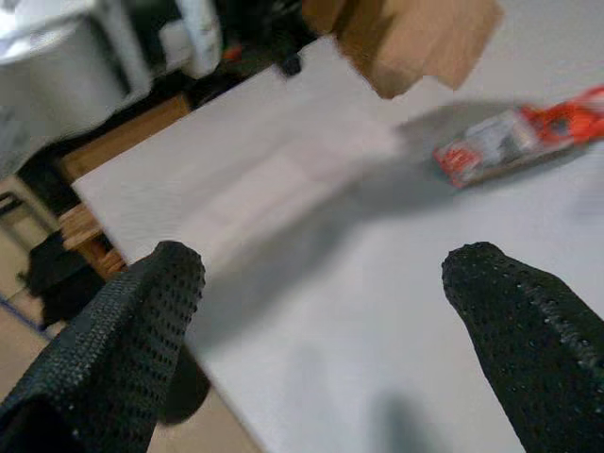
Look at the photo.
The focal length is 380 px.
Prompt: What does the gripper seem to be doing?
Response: Reaching over a tabletop, perhaps to pick something up

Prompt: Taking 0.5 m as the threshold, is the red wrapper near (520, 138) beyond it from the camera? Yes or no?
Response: No

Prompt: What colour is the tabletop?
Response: White

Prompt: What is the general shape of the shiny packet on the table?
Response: Long and narrow

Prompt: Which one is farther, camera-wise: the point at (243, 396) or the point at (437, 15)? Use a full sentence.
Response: Of the point at (243, 396) and the point at (437, 15), the more distant from the viewpoint is the point at (437, 15).

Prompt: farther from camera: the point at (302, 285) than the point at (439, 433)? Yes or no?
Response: Yes

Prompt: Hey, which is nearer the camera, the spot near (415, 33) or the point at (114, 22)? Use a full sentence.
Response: Out of the spot near (415, 33) and the point at (114, 22), closest to the camera is the point at (114, 22).

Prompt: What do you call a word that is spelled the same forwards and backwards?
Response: A palindrome

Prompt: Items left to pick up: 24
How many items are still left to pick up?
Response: There are 24 items left to pick up.

